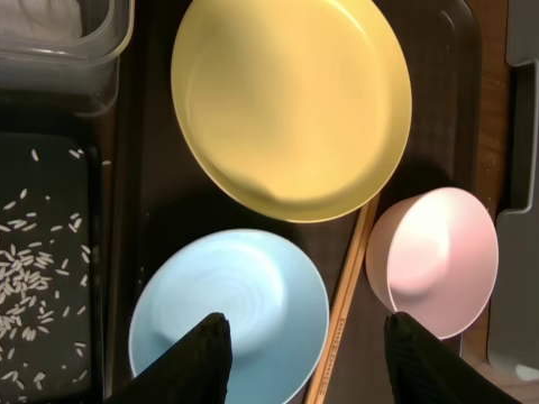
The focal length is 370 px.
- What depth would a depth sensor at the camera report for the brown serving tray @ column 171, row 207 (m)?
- Roughly 0.239 meters
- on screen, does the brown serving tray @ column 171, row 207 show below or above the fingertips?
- Above
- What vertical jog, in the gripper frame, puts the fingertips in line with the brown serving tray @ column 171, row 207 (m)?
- 0.036 meters down
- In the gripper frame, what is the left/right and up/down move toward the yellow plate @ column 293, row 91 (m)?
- 0.009 meters left / 0.027 meters up
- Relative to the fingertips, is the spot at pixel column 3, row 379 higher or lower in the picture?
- Lower
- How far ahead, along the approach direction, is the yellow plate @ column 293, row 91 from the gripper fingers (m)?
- Roughly 0.211 meters
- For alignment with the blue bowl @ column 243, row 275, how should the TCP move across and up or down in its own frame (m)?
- 0.044 meters left / 0.089 meters down
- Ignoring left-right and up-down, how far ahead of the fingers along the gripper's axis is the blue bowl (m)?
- Roughly 0.140 meters
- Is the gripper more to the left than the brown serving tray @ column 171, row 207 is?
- No
